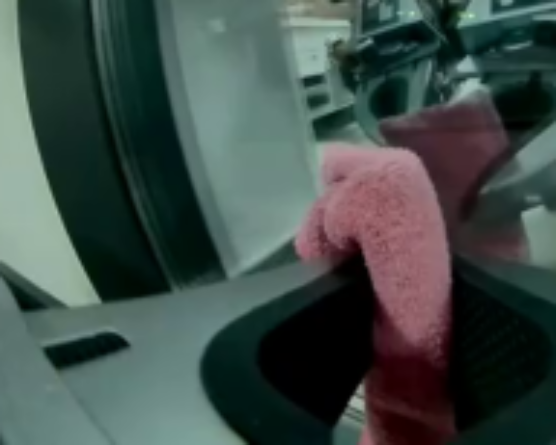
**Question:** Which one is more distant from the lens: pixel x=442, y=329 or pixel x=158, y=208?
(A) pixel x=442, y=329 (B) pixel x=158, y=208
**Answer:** (B)

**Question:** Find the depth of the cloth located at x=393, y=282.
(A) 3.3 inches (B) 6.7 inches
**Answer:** (A)

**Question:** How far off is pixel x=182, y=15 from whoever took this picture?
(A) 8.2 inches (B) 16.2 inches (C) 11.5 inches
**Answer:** (B)

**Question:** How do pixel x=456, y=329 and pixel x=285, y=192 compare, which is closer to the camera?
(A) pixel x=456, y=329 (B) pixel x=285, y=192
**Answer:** (A)

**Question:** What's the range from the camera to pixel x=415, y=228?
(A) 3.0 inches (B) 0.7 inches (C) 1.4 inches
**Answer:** (A)

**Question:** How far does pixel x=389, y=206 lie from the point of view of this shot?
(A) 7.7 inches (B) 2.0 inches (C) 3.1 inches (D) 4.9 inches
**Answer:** (C)

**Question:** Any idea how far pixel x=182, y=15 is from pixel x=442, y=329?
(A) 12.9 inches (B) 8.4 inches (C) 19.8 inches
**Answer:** (C)

